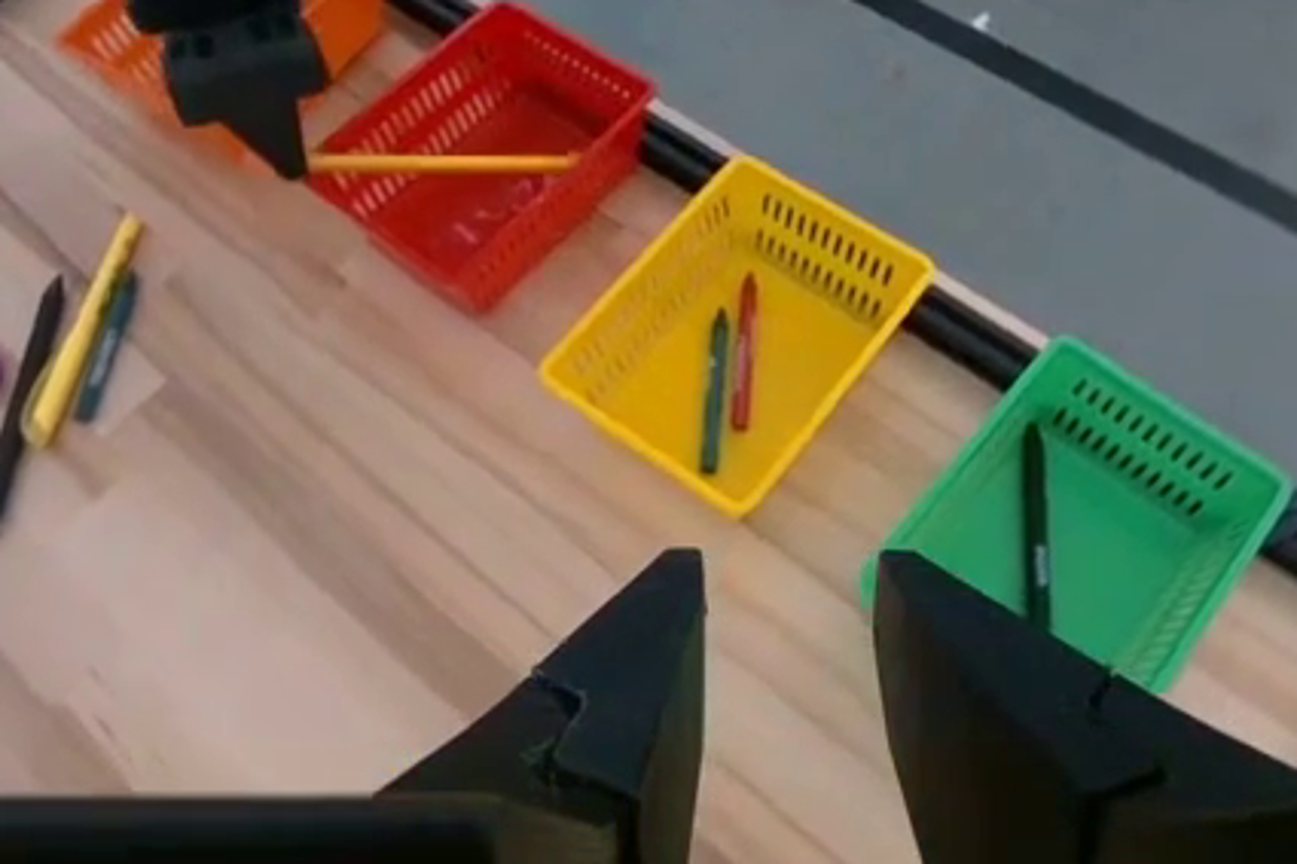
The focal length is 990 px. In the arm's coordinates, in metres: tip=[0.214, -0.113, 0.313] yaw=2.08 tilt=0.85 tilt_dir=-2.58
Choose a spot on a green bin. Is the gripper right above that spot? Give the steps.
Green bin: at (1078, 523)
Going straight down, the gripper lands at: (784, 845)
Offset right in the picture ≈ 0.138 m
Offset up in the picture ≈ 0.135 m
Picture right, in the arm's axes = (cos(yaw), sin(yaw)) = (cos(2.08), sin(2.08)) = (-0.487, 0.873)
Picture up, in the arm's axes = (-sin(yaw), cos(yaw)) = (-0.873, -0.487)
Move = offset right · picture right + offset up · picture up = 0.138 · (-0.487, 0.873) + 0.135 · (-0.873, -0.487) = (-0.185, 0.055) m
Target = tip + move = (0.214, -0.113) + (-0.185, 0.055) = (0.029, -0.058) m
Distance to move = √((-0.185)² + 0.055²) = 0.193 m
Lined up (within 0.02 m)? 0.193 ≥ 0.02, so no
